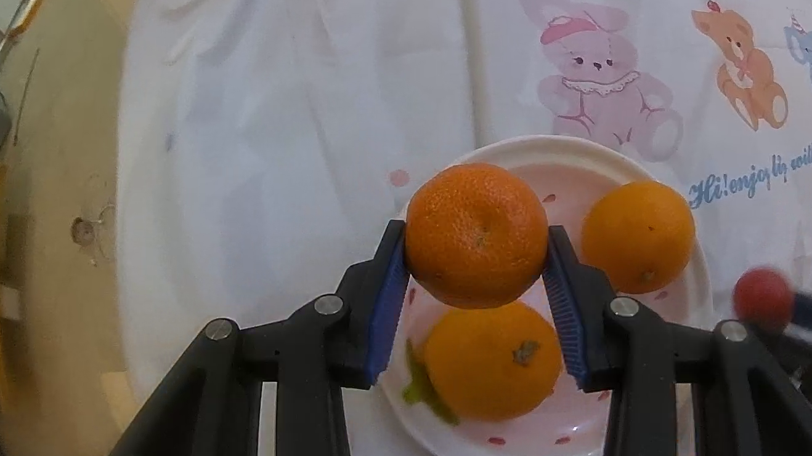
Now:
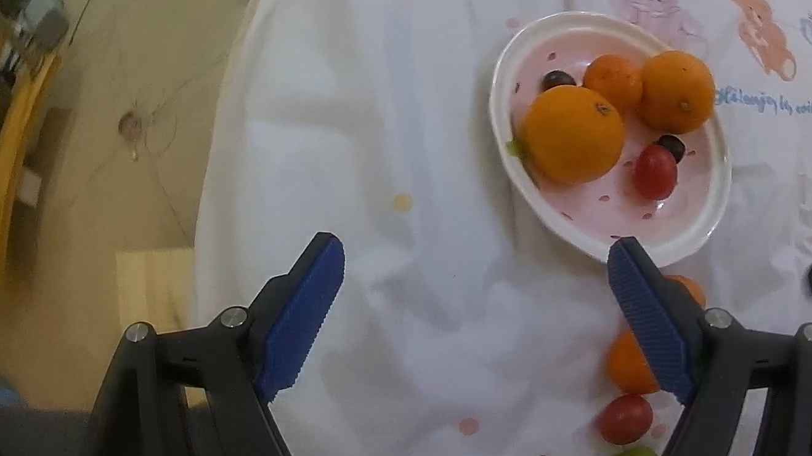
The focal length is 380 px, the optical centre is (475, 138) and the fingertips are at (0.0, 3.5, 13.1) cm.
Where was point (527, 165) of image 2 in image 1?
[436, 404]
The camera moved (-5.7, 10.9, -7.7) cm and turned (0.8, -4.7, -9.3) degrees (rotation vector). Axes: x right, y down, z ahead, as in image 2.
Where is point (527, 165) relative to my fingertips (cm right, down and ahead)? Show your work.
Same point in image 1: (436, 404)
Lens distortion: too large to triangulate
Depth ≈ 22.7 cm
Right of the camera = (x - centre x) * depth / focal length = (527 - 475) * 22.7 / 380 = 3.1 cm
Down from the camera = (y - centre y) * depth / focal length = (165 - 138) * 22.7 / 380 = 1.6 cm
From the fingertips = (right, down, depth) - fingertips = (3.1, 1.6, 22.7) - (0.0, 3.5, 13.1) = (3.1, -1.9, 9.6) cm
Would the fingertips close on that exact spot? no
